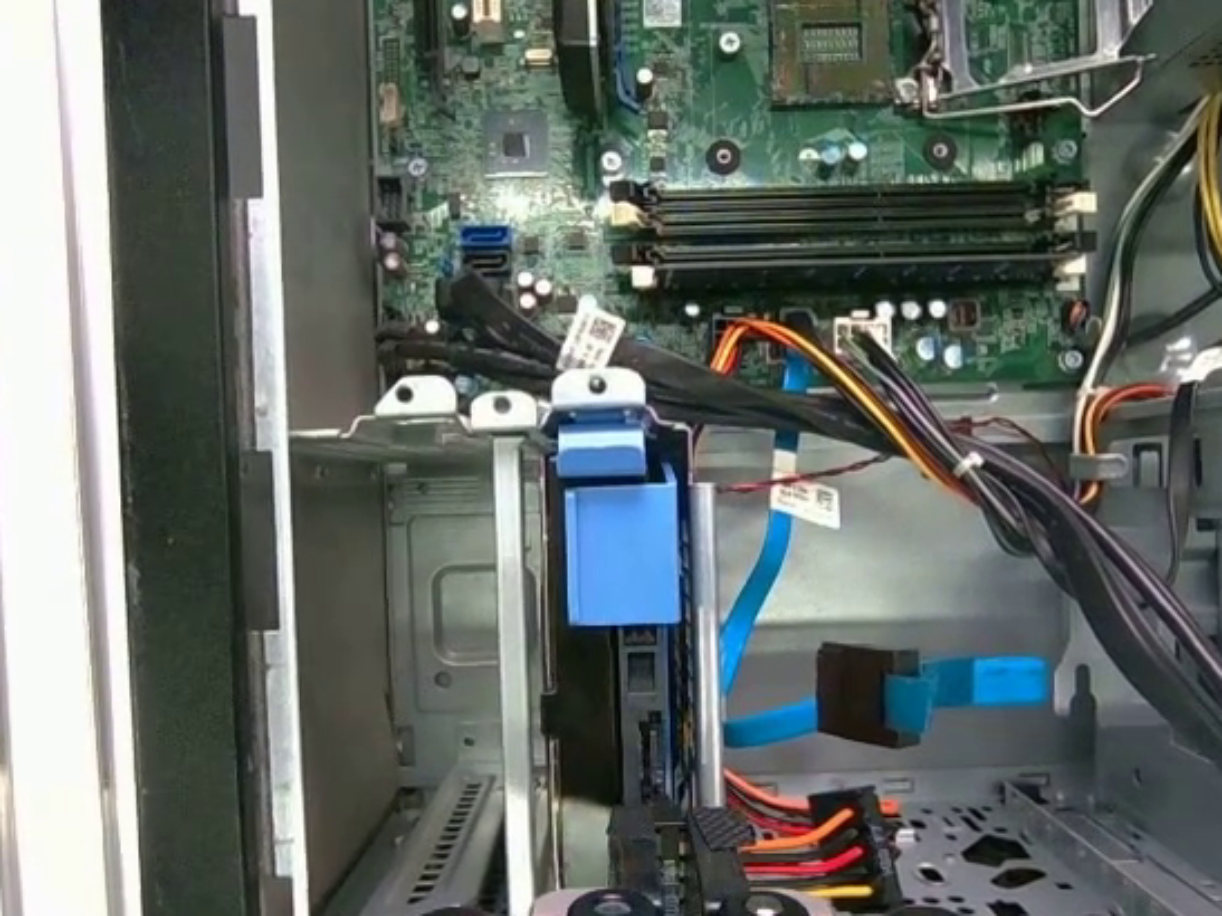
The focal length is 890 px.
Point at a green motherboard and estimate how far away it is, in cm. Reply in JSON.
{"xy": [751, 72], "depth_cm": 30.6}
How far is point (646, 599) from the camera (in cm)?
16.6
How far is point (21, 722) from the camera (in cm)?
33.0
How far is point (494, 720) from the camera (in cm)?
32.3
